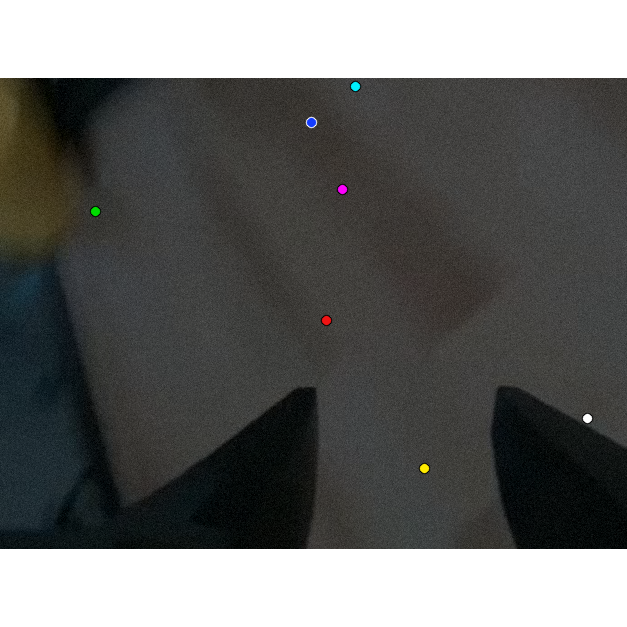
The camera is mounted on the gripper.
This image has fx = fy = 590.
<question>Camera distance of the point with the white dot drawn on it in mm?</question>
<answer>231 mm</answer>
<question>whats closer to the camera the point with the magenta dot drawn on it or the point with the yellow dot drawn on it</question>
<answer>the point with the yellow dot drawn on it</answer>
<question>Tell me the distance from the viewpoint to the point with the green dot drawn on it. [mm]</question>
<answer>473 mm</answer>
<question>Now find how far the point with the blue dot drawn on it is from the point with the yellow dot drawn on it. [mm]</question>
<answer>242 mm</answer>
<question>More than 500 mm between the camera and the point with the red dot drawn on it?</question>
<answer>no</answer>
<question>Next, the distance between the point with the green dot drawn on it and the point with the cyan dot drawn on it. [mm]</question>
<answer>229 mm</answer>
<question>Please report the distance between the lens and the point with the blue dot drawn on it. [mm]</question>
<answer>391 mm</answer>
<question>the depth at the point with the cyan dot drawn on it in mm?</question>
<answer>384 mm</answer>
